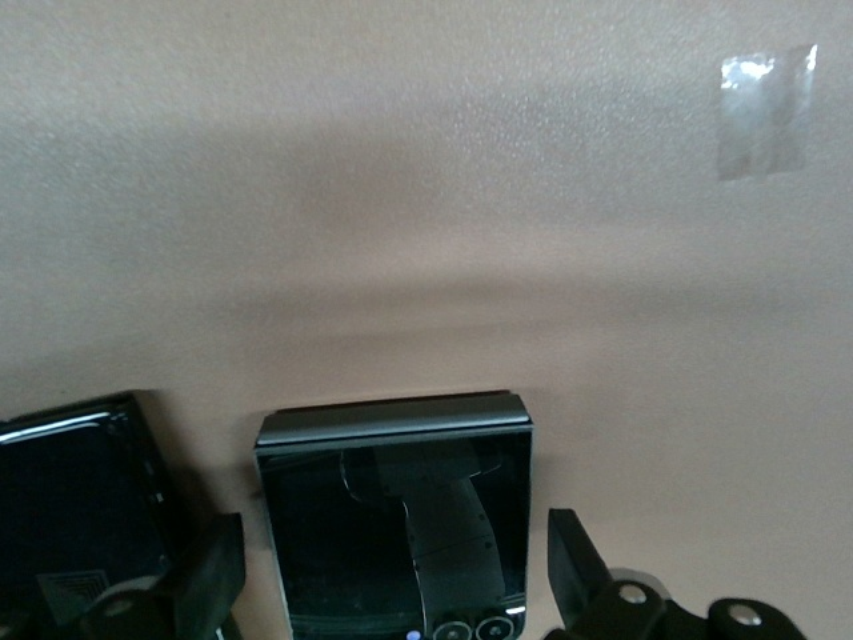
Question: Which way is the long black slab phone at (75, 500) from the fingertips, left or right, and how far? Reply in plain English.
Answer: For the long black slab phone at (75, 500): 3.2 inches to the left.

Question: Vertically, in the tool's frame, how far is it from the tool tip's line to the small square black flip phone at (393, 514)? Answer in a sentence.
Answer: Shift 0.5 inches up to line up.

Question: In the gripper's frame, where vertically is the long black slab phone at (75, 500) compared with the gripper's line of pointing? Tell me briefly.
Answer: Target offset 0.8 inches up.

